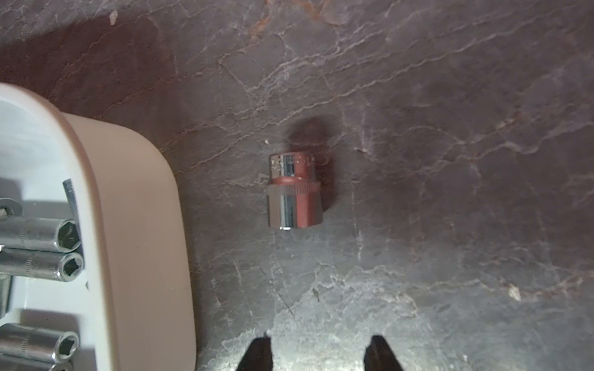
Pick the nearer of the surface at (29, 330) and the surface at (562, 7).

Between the surface at (29, 330) and the surface at (562, 7), the lens is nearest to the surface at (562, 7).

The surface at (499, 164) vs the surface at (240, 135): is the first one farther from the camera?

no

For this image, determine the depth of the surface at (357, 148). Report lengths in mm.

The surface at (357, 148) sits 148 millimetres from the camera.

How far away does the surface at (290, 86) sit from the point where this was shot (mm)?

From the lens, the surface at (290, 86) is about 156 millimetres away.

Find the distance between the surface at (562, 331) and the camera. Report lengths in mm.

The surface at (562, 331) is at a depth of 128 millimetres.

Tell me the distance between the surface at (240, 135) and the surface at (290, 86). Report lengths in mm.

Measured point to point, the surface at (240, 135) and the surface at (290, 86) are 34 millimetres apart.

